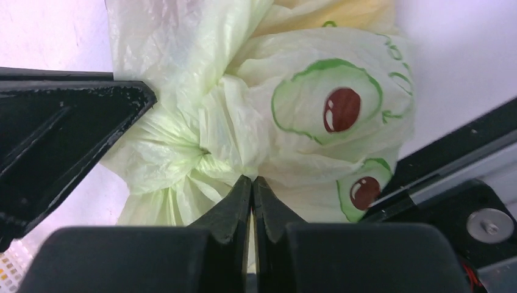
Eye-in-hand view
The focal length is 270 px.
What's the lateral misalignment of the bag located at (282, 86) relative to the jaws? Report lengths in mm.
right: 17 millimeters
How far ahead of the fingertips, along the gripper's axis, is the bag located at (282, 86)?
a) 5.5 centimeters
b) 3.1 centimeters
b
